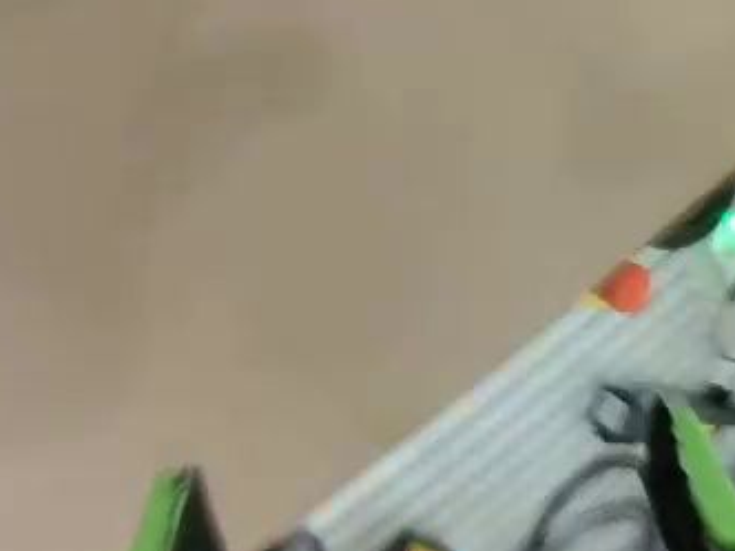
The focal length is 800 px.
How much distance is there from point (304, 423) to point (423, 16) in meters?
0.214

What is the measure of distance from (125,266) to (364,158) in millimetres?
120

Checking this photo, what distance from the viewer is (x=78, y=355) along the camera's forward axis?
1.143ft

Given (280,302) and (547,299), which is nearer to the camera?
(280,302)

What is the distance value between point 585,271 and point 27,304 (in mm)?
308

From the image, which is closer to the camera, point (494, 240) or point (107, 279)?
point (107, 279)

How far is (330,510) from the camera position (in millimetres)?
646

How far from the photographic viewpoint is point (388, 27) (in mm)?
350

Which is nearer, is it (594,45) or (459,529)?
(594,45)

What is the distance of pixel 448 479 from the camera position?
68.4 centimetres

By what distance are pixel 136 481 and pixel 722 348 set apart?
2.050 ft

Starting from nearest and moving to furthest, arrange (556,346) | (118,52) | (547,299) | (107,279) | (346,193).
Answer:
(118,52)
(107,279)
(346,193)
(547,299)
(556,346)

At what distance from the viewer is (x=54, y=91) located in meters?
0.300

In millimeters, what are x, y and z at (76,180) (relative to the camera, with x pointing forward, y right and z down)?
(318, -121, -39)

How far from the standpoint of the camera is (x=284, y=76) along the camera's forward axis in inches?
13.35

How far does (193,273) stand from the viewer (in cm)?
35.7

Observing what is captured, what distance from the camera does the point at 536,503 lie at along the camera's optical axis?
0.752 meters

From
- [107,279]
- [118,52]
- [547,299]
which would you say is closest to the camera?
[118,52]

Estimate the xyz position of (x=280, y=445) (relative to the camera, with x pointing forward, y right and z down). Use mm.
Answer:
(417, -46, 90)

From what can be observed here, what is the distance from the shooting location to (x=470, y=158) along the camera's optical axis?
0.398 m

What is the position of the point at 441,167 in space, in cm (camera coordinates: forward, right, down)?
(39.1, 3.6, -5.3)

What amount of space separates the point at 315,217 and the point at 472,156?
8.7 cm

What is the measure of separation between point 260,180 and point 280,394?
114mm
